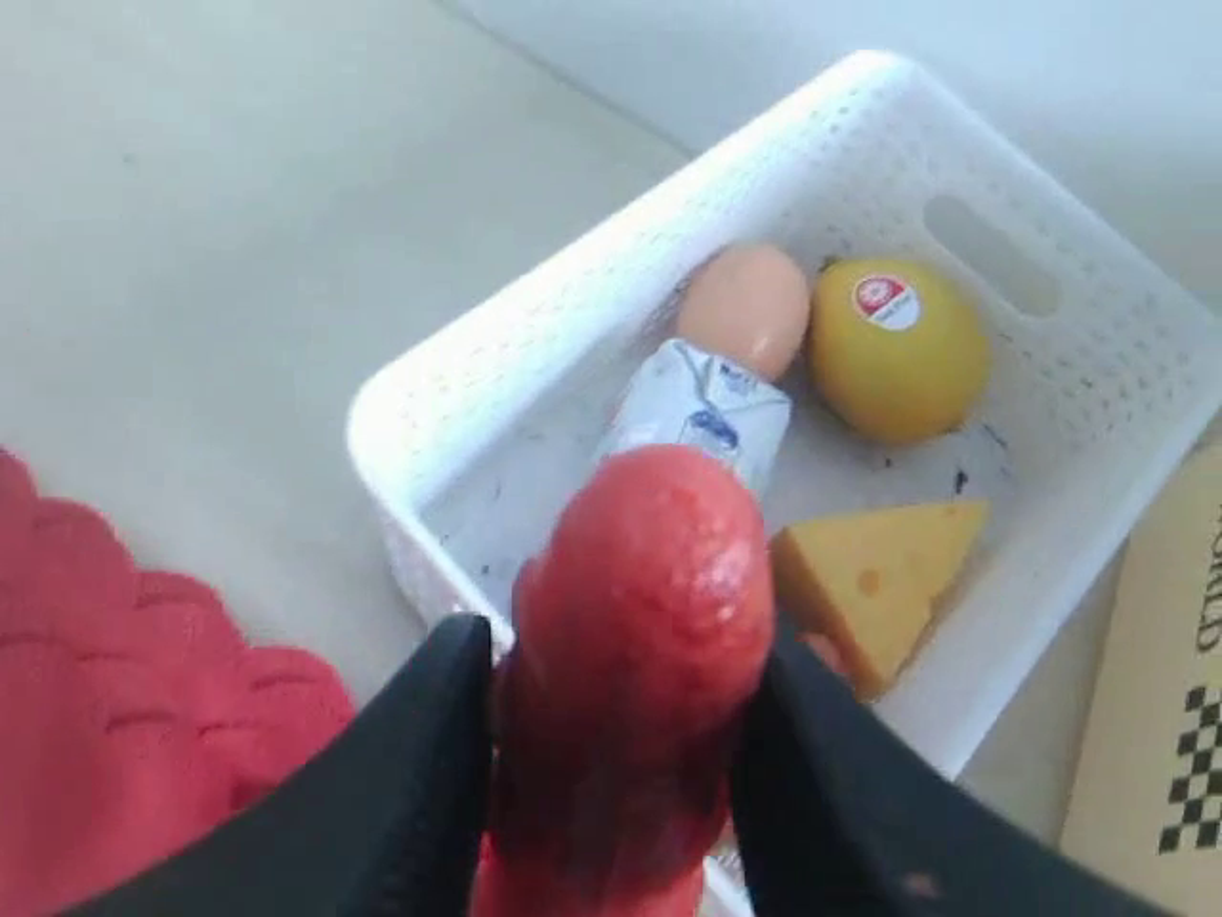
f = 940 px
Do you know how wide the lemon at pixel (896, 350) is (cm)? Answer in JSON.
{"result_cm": 5.7}
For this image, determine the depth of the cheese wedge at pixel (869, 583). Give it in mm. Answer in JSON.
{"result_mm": 270}
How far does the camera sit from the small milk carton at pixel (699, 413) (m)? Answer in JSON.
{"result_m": 0.264}
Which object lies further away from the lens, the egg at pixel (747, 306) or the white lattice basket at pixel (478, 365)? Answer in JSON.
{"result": "egg"}
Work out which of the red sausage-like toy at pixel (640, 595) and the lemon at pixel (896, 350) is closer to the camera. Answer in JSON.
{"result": "red sausage-like toy"}
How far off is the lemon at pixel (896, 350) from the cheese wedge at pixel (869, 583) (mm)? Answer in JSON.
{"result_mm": 75}
